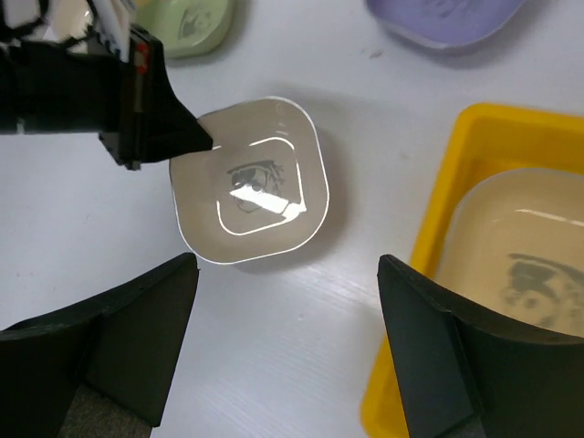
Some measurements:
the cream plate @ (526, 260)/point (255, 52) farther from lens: point (255, 52)
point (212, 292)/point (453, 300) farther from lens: point (212, 292)
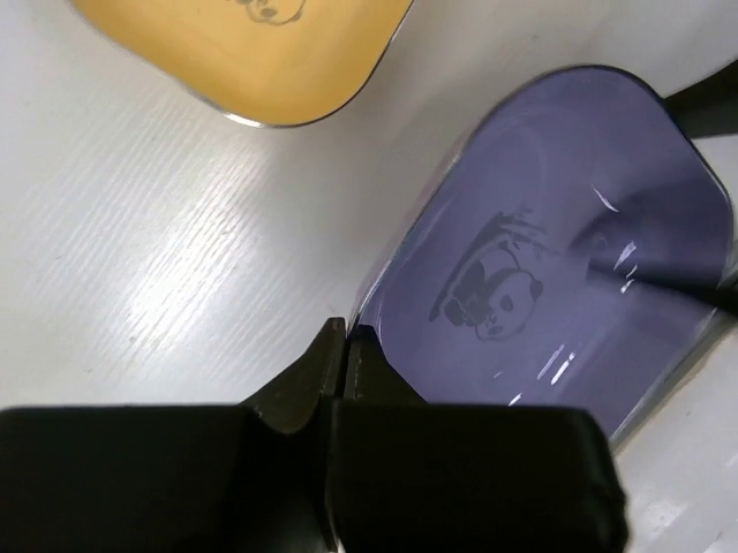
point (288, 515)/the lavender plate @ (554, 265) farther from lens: the lavender plate @ (554, 265)
